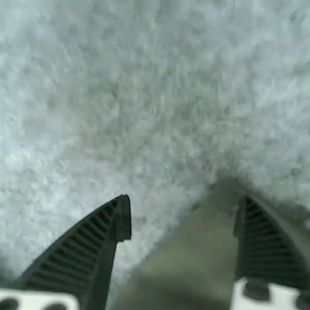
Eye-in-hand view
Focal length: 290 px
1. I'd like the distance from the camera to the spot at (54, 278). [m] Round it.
0.08 meters.
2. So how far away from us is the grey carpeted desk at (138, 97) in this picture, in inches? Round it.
5 inches.
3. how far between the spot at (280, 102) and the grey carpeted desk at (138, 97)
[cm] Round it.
6 centimeters.
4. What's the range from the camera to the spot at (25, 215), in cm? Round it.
15 centimeters.
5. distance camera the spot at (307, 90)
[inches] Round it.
5 inches.
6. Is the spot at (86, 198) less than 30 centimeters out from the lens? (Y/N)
Y.
